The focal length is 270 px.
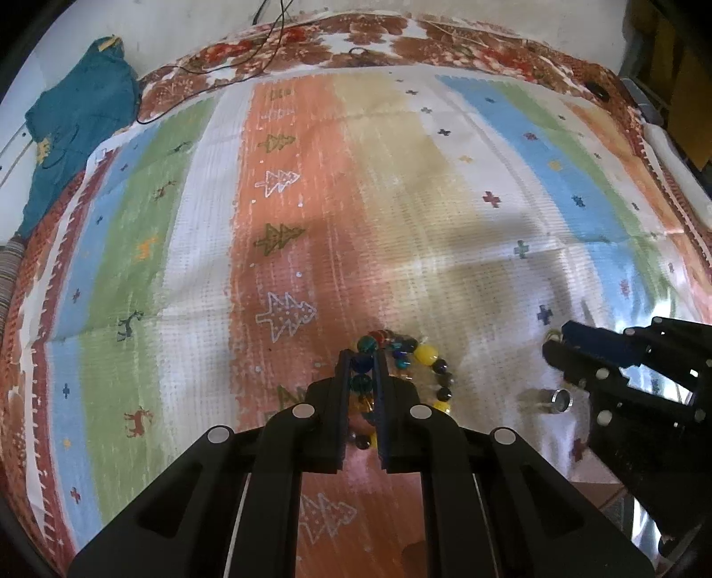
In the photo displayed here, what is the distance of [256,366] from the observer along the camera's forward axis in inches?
6.50

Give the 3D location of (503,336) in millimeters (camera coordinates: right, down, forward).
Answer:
(101, 31, 173)

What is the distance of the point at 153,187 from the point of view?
241 millimetres

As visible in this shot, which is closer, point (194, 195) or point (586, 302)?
point (586, 302)

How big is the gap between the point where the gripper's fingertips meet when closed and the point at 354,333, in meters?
0.05

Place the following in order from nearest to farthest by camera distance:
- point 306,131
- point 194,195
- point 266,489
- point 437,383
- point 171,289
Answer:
point 266,489, point 437,383, point 171,289, point 194,195, point 306,131

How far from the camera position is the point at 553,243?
0.664 feet

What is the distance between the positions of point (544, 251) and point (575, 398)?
12.7 cm

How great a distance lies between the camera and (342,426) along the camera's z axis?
2.70 inches

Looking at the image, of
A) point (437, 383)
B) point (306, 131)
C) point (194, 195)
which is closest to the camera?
point (437, 383)

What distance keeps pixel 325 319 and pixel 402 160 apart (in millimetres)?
173

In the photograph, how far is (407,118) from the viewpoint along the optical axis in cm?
28.1

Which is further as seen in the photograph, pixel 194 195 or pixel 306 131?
pixel 306 131

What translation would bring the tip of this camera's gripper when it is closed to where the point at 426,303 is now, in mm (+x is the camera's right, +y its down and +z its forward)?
(46, -28, 54)

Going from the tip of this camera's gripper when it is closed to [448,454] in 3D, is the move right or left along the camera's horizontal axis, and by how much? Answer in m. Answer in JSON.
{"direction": "right", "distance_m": 0.021}

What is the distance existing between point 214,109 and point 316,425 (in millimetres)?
456

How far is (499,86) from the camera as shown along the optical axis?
37.0cm

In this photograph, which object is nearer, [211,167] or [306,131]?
[211,167]

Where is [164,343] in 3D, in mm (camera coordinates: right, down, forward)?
(-149, 38, 166)

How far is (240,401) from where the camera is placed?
154 mm

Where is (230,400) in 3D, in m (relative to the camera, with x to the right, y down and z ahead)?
(-0.085, 0.070, 0.154)

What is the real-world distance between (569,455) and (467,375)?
0.12 metres

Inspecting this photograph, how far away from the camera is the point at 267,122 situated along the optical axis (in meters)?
0.28

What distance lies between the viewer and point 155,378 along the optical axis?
0.508ft

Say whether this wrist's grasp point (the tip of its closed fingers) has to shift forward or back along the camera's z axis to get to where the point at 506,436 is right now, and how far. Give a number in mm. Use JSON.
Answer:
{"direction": "back", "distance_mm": 73}

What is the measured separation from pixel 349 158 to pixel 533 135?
282 millimetres

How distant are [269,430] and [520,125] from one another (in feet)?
1.49
